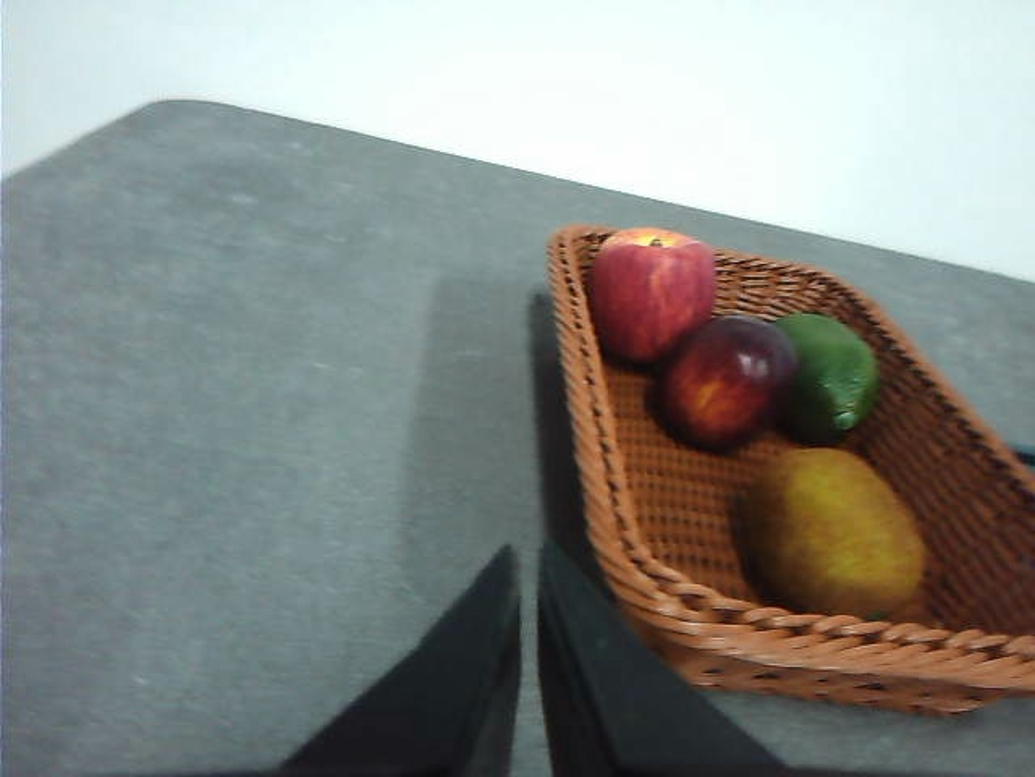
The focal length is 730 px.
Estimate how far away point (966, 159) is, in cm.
71.6
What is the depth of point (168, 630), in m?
0.226
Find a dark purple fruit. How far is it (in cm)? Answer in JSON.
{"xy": [723, 379], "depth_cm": 32.9}
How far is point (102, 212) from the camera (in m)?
0.441
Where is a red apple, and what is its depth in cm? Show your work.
Position in the image: (652, 292)
Opposite edges: (651, 229), (651, 363)
Apparent size = 363 − 229 = 134 px
True size ≈ 7.2 cm
Depth = focal length × true size / apparent size = 730 × 7.2 / 134 = 39.2 cm
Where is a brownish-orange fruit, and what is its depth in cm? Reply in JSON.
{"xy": [833, 531], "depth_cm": 26.3}
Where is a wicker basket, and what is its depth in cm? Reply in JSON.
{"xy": [680, 534], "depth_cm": 30.1}
